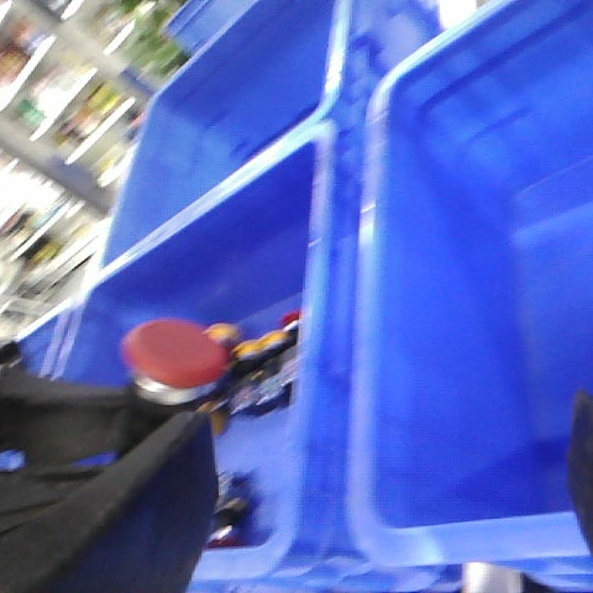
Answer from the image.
**Question:** How far is the blue box at <571, 222> away from the red button at <169, 351>?
**Answer:** 12.6 inches

**Question:** will need to grip the red button at <169, 351>, how wide is it
**Answer:** 1.5 inches

**Question:** Checking: how far is the red button at <169, 351> from my camera right now?
**Answer:** 9.2 inches

